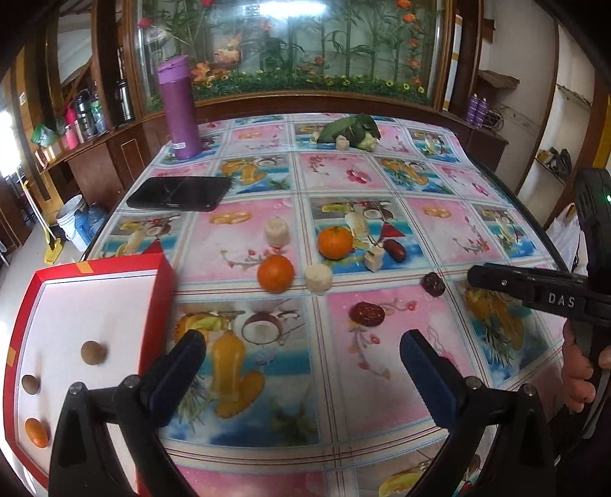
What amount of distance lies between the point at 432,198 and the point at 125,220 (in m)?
0.480

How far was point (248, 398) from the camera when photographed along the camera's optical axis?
0.493 feet

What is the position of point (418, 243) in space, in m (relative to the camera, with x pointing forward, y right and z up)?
(0.259, 0.140, 0.024)

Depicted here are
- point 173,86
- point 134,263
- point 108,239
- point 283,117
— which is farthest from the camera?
point 283,117

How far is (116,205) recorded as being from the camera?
0.983ft

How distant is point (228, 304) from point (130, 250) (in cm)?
16.9

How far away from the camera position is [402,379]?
0.521 feet

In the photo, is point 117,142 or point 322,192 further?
point 117,142

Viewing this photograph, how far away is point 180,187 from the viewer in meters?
0.310

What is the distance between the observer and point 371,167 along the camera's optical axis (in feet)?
1.243

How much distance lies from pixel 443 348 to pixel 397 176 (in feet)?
0.973

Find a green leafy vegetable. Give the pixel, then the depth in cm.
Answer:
[349,128], 41.4 cm

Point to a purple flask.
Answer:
(180, 111)

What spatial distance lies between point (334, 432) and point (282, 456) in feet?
0.134

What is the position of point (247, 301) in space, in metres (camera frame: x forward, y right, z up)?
(0.206, -0.049, -0.034)

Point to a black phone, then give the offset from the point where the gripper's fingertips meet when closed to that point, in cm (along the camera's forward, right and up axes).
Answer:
[180,193], offset (17.0, -17.9, 13.7)

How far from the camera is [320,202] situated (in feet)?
0.989

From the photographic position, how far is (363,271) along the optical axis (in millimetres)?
232

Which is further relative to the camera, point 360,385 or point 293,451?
point 360,385

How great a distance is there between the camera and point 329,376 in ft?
0.537
